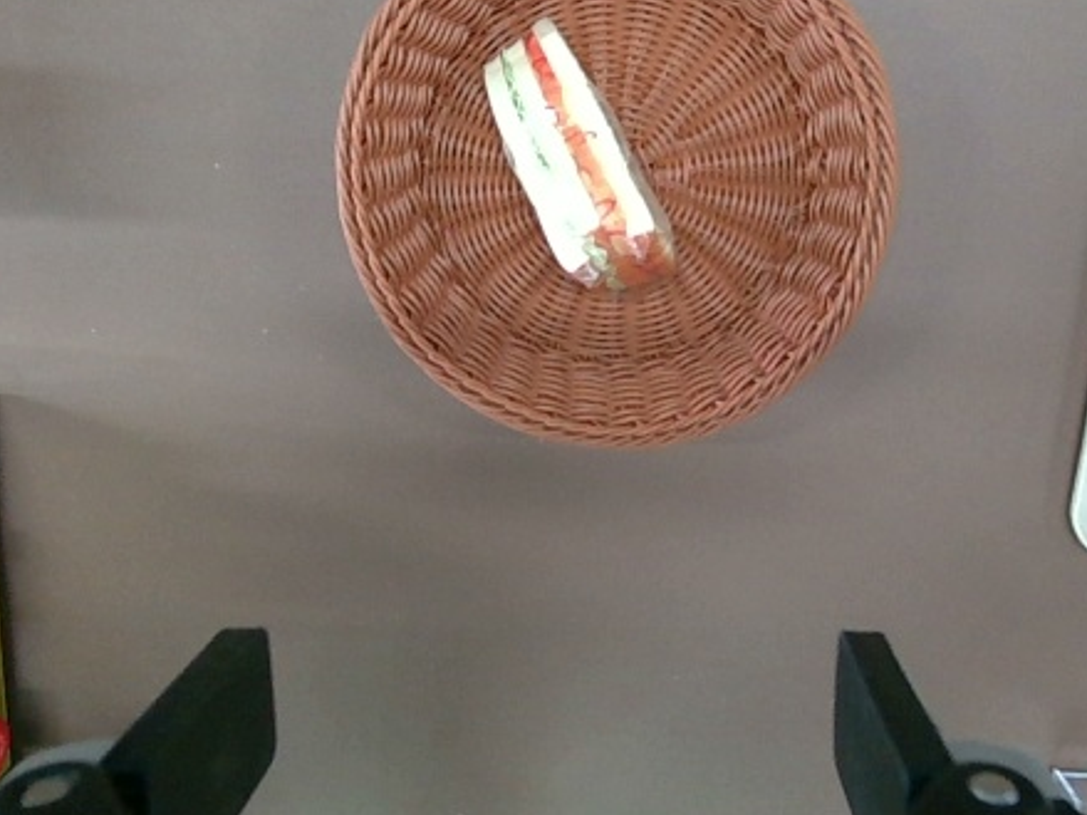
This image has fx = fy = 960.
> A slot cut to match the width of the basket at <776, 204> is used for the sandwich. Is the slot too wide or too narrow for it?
too wide
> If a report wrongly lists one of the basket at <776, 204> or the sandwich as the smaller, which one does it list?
the basket
